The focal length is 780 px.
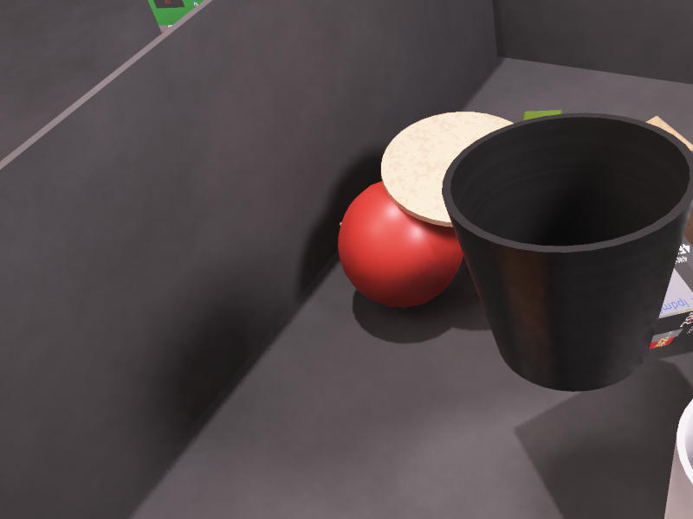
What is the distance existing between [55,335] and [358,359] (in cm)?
19.1

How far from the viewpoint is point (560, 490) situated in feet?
1.333

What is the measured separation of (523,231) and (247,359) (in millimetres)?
261

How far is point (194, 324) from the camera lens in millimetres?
464

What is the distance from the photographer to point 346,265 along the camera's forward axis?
0.487m

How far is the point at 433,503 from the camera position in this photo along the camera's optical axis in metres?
0.417

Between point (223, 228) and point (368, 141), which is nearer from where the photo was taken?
point (223, 228)

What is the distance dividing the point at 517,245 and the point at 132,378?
0.891 ft

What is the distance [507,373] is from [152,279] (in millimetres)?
214

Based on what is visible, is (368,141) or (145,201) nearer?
(145,201)

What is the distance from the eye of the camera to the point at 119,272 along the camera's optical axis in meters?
0.405

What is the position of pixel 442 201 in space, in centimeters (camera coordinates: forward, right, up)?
(45.8, 5.6, 3.4)

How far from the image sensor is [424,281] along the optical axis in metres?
0.471

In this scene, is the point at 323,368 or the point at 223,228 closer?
the point at 223,228

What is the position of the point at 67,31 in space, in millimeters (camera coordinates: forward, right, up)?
(955, -344, 281)

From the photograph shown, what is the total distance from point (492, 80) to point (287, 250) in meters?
0.276

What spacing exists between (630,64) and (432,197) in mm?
279

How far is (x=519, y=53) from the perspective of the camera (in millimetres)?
688

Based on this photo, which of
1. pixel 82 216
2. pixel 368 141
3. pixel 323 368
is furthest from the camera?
pixel 368 141

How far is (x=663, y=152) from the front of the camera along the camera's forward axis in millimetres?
266

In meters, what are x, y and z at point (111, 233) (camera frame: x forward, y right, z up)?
(0.393, -0.119, 0.013)

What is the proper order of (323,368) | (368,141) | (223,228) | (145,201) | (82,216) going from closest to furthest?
(82,216), (145,201), (223,228), (323,368), (368,141)

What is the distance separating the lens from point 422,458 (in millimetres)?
437
